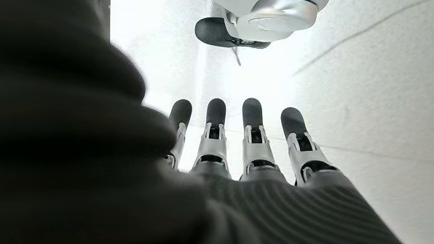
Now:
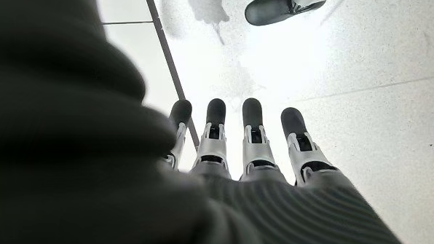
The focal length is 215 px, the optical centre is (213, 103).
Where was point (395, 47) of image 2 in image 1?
[317, 110]
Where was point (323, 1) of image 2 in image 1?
[267, 44]
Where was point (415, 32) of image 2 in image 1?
[338, 103]
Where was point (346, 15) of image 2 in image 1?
[284, 65]
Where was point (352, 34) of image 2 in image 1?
[285, 84]
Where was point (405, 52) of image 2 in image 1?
[324, 118]
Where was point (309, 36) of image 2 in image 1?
[247, 72]
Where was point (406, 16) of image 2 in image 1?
[334, 85]
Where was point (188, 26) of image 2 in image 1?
[138, 17]
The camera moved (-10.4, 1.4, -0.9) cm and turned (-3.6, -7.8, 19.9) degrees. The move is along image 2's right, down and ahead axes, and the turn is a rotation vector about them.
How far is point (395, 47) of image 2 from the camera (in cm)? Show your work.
Same point in image 1: (317, 110)
Lens distortion: small
With the camera's turn undone = (317, 110) rotated by (3.6, 7.8, -19.9) degrees = (349, 53)
Shift in x = 349 - 395 = -46 px
Pixels from centre = 349 - 213 = 136 px
Depth = (focal length * move right - pixels from centre * move ahead) / shift = (215 * (-10.4) - 136 * (-0.9)) / (-46) = (-2236 - (-122.4)) / (-46) = -2113.6 / (-46) = 45.9 cm
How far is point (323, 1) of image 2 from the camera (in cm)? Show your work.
Same point in image 1: (267, 44)
Lens distortion: small
With the camera's turn undone = (267, 44) rotated by (3.6, 7.8, -19.9) degrees = (273, 6)
Shift in x = 273 - 323 = -50 px
Pixels from centre = 273 - 213 = 60 px
Depth = (focal length * move right - pixels from centre * move ahead) / shift = (215 * (-10.4) - 60 * (-0.9)) / (-50) = (-2236 - (-54)) / (-50) = -2182 / (-50) = 43.6 cm
